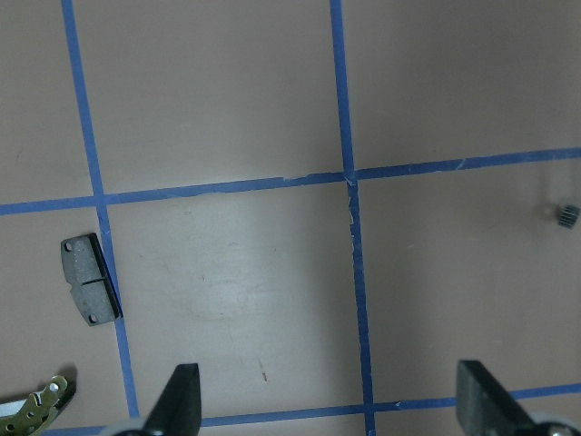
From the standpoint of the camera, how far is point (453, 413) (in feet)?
1.414

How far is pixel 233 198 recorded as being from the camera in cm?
40.1

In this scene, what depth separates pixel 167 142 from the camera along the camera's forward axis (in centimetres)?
39.4

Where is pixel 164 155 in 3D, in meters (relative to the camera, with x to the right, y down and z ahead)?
(-0.120, -0.060, 0.396)

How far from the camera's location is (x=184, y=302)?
1.367 feet

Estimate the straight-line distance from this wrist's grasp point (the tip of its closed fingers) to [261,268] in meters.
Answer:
0.254

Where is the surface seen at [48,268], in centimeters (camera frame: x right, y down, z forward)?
(-24.0, 4.8, 41.3)

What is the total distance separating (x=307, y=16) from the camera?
377 millimetres

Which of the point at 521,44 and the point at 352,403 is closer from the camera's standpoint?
the point at 521,44

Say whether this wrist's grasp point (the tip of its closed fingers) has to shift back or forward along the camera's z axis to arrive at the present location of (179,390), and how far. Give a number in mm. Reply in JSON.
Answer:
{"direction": "back", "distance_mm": 35}

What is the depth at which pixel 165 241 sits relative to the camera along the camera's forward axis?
1.338 ft

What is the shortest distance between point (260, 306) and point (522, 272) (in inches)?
10.12

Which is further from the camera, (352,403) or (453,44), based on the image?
(352,403)

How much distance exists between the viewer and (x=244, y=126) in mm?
391

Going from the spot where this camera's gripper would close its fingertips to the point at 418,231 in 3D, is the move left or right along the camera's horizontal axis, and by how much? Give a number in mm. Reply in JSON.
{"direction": "right", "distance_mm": 108}

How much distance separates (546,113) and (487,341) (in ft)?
0.735

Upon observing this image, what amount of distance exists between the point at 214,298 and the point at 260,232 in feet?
0.266

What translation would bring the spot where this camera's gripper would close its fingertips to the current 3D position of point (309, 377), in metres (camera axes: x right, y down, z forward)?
(0.004, 0.102, 0.267)

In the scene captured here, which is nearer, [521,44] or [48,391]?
[521,44]

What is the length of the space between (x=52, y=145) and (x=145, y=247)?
0.128m

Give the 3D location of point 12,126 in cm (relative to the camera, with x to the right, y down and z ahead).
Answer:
(-26.3, -8.7, 39.3)

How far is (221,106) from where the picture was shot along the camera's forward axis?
0.389 meters

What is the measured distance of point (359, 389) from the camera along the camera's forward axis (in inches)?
16.86

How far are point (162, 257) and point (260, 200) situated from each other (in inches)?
4.41

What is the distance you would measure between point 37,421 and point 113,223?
20.7 centimetres
